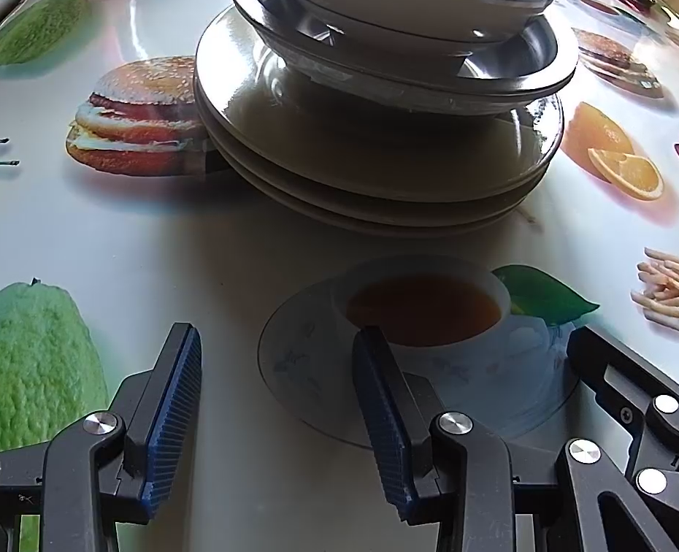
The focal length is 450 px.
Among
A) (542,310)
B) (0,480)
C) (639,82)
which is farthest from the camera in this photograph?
(639,82)

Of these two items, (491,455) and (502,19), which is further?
(502,19)

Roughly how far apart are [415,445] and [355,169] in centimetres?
7.9

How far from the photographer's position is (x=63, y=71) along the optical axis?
0.601 ft

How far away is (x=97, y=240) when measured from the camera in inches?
5.51

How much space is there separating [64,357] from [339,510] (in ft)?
0.30

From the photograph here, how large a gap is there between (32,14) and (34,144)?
146 mm

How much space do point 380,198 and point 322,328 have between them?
0.04m

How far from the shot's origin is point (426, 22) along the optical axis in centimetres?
10.7

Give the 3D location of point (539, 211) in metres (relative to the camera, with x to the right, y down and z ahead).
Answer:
(0.084, -0.024, 0.173)

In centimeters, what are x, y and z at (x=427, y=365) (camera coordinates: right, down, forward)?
(2.7, 2.8, 13.5)

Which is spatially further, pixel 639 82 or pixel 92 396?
pixel 639 82

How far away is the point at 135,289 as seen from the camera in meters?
0.13

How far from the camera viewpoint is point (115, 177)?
0.506 feet

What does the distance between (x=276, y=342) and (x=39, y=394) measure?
76 millimetres

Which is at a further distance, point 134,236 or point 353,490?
point 134,236

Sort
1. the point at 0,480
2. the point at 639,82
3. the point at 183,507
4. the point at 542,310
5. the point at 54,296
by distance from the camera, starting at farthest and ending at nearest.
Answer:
the point at 639,82 → the point at 542,310 → the point at 54,296 → the point at 183,507 → the point at 0,480

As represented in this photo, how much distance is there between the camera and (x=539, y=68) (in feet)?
0.45

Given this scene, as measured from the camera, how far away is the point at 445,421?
8.3 centimetres

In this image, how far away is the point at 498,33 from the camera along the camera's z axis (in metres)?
0.11

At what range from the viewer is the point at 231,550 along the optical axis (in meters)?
0.10

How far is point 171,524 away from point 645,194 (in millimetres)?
246

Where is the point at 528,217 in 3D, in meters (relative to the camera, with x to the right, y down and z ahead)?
(0.078, -0.022, 0.171)
